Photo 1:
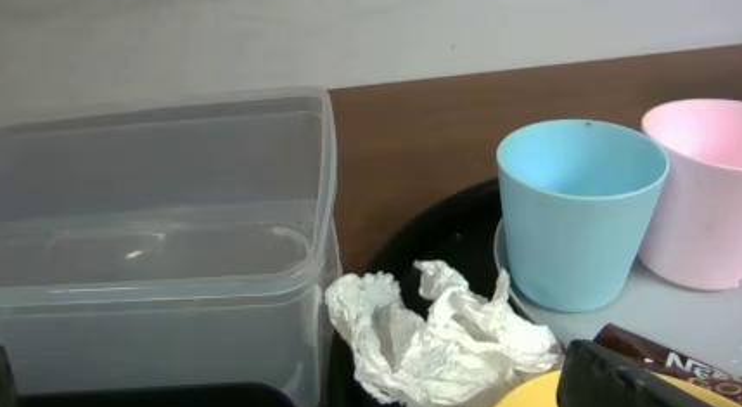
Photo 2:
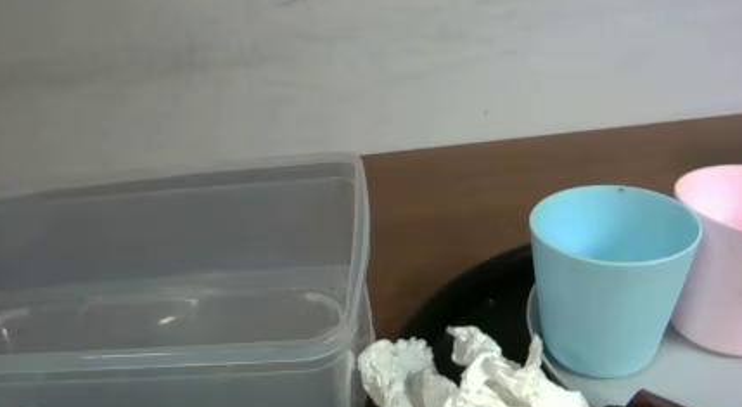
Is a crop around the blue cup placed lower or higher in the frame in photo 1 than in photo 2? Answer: Higher.
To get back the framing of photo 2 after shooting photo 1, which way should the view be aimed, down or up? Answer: Up.
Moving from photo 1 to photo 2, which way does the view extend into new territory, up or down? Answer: Up.
